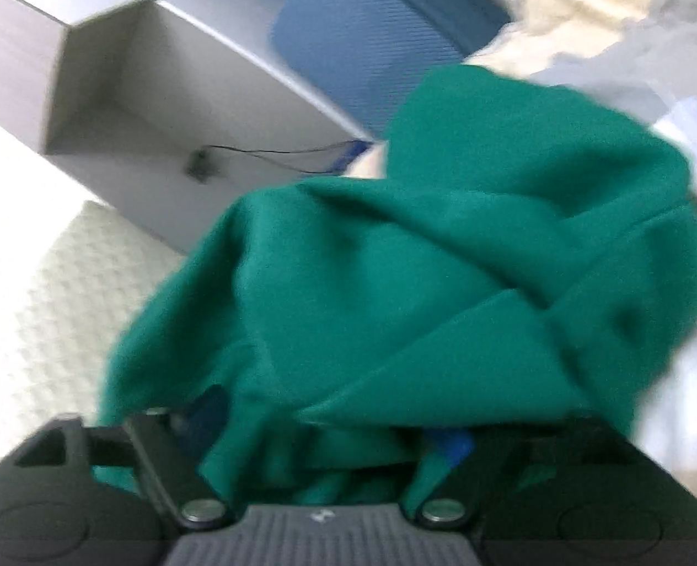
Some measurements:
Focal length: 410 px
Camera-to-spot at (359, 150) range?
a) 1.23 m
b) 0.82 m
a)
Estimate how far from the lens the spot at (230, 111) is.
a) 2.46 m
b) 1.22 m
b)
Which of the two, the spot at (170, 92) or the spot at (251, 178), is further from the camera?
a) the spot at (251, 178)
b) the spot at (170, 92)
a)
From the camera's point of view, is the spot at (348, 146) or the spot at (121, 325) farther away?
a) the spot at (121, 325)
b) the spot at (348, 146)
b)
please estimate depth for the spot at (334, 122)
a) 1.21 m
b) 2.13 m
c) 0.38 m
d) 0.68 m
a)
So how far is the spot at (230, 111) from the spot at (121, 325)?
a) 0.76 m
b) 0.16 m
c) 0.36 m
a)
Report the point-to-point distance between the spot at (348, 146) and the spot at (170, 92).
a) 1.07 m
b) 0.64 m
b)
